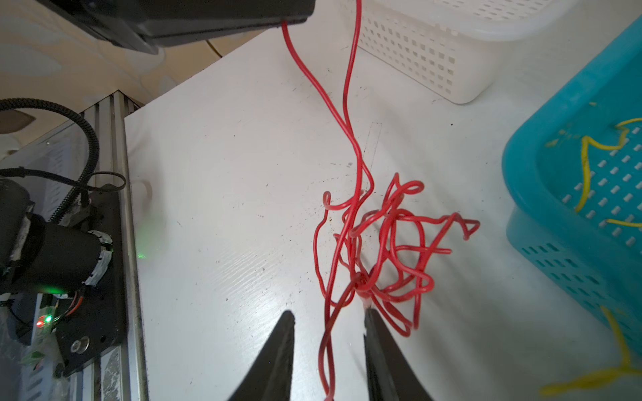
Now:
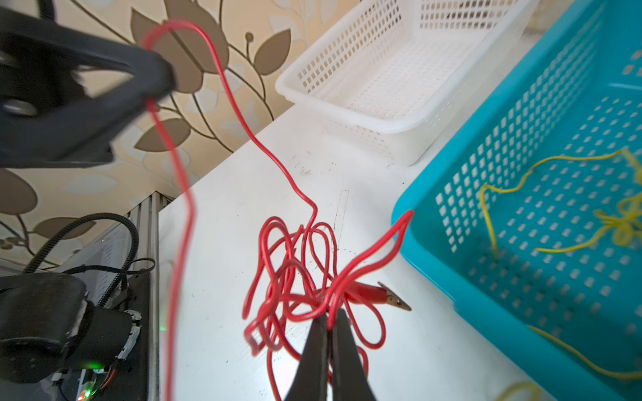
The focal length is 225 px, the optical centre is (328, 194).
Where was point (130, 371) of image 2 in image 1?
[103, 299]
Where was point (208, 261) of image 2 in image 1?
[197, 186]
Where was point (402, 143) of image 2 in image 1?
[481, 67]
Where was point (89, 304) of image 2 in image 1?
[37, 219]
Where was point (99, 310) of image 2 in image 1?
[53, 227]
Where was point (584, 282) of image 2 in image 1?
out of view
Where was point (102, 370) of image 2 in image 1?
[66, 295]
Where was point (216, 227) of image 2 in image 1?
[205, 147]
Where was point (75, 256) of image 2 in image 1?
[10, 158]
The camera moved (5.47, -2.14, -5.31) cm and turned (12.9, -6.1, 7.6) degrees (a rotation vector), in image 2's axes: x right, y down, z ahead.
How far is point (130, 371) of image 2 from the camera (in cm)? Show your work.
In image 1: (103, 299)
Lens distortion: small, but non-square pixels can throw off triangulation
Depth by eye ≈ 28.1 cm
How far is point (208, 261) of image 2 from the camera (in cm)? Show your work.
In image 1: (197, 186)
Lens distortion: small
Corrected for the turn = (197, 186) rotated by (-12.9, 6.1, -7.6) degrees = (228, 252)
Disparity in x = 228 − 208 = 20 px
Pixels from centre = 228 − 328 = -100 px
Depth = (focal length × move right − pixels from centre × move ahead) / disparity = (225 × 5.47 − (-100) × (-5.31)) / 20 = (1230.75 − 531) / 20 = 699.75 / 20 = 35.0 cm
